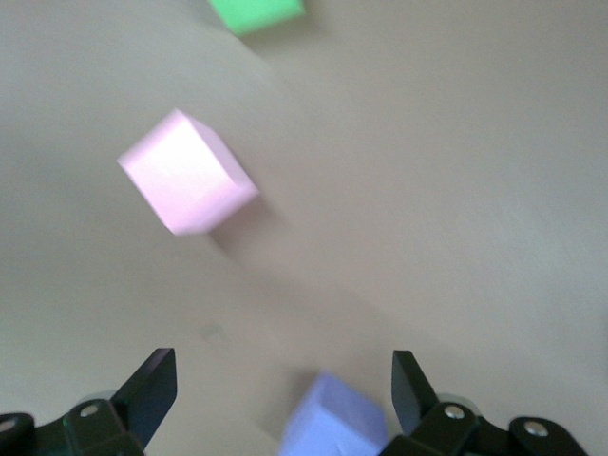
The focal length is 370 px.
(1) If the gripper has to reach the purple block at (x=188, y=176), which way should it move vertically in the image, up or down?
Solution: Up
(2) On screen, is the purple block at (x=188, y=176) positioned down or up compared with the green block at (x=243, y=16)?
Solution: Down
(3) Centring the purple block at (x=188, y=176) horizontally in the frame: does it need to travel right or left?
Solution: Right
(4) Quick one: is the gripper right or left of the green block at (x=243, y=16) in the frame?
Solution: Right
